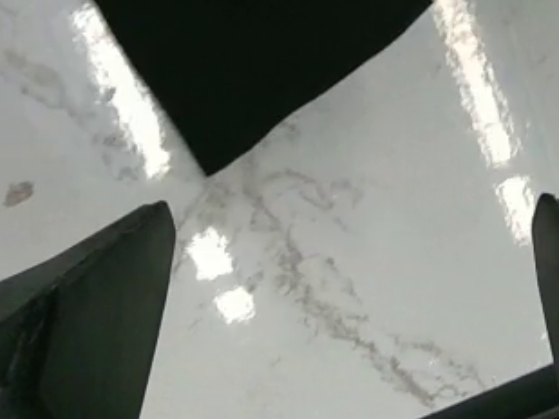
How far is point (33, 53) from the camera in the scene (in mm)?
223

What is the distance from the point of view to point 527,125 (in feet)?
0.773

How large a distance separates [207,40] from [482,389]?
0.546ft

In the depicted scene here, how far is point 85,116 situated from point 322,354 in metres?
0.118

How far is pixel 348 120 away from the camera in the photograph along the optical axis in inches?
9.17

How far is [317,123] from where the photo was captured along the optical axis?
23.3cm

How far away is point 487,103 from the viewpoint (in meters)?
0.232

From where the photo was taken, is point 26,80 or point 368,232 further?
point 368,232

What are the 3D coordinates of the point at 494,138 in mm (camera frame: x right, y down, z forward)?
(74, -24, 237)

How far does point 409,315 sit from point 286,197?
6.4 cm

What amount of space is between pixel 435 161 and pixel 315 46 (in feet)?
0.191

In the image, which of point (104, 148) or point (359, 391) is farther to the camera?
point (359, 391)

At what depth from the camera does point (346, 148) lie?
23.7cm

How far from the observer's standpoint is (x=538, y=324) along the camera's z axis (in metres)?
0.264

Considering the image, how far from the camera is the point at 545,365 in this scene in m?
0.270

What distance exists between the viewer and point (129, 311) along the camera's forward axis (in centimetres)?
12.7

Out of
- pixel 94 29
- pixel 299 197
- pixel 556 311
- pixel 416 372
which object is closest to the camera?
pixel 556 311

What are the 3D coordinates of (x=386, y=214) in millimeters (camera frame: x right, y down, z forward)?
(37, 1, 246)

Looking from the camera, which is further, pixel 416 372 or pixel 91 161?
pixel 416 372

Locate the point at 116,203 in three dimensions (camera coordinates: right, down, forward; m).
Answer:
(-0.053, -0.003, 0.241)

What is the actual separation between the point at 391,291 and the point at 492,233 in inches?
1.65

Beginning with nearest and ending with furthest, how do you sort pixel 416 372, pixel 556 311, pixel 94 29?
1. pixel 556 311
2. pixel 94 29
3. pixel 416 372

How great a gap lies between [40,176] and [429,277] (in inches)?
5.37
